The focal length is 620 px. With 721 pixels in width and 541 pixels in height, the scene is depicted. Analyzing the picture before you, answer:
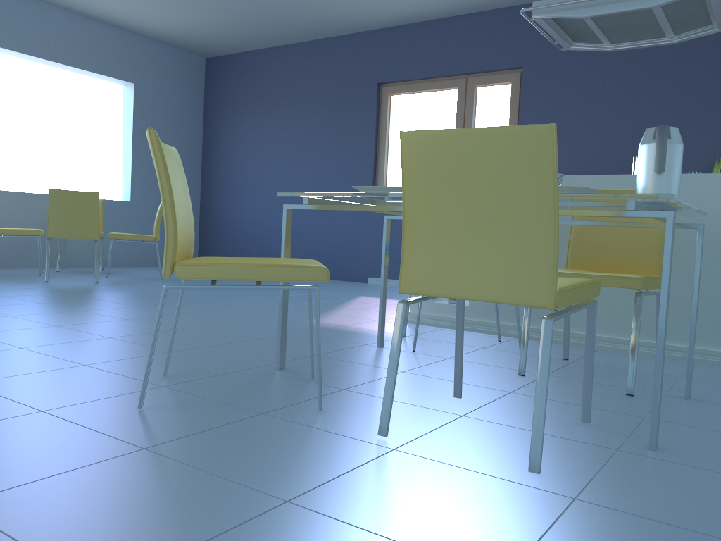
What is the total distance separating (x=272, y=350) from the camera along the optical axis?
2.44 m

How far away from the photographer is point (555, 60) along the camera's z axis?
516 centimetres

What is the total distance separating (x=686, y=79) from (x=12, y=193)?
227 inches

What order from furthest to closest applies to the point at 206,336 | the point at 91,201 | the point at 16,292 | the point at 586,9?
1. the point at 91,201
2. the point at 16,292
3. the point at 586,9
4. the point at 206,336

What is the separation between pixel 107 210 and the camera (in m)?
6.56

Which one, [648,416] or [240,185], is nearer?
[648,416]

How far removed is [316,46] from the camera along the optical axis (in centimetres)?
655

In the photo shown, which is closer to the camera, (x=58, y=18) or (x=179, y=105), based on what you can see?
(x=58, y=18)

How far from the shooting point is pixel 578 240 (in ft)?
8.05

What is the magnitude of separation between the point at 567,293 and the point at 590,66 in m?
4.25

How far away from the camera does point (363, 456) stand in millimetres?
1311

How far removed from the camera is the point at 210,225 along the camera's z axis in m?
7.48

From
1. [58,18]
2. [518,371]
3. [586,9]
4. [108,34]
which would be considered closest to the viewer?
[518,371]

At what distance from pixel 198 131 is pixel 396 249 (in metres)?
3.07

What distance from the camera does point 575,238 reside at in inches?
96.8

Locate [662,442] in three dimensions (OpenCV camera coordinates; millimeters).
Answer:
(731, 416, 1510)

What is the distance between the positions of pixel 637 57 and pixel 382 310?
11.5 ft

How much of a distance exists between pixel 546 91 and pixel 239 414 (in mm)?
4484

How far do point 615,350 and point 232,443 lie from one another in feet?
6.75

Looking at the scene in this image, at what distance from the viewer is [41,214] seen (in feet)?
19.6

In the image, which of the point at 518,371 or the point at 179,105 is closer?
the point at 518,371

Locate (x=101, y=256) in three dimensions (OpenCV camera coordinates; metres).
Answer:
(-2.41, -0.13, 5.80)

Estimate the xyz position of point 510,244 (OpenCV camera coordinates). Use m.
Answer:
(0.31, -0.06, 1.30)
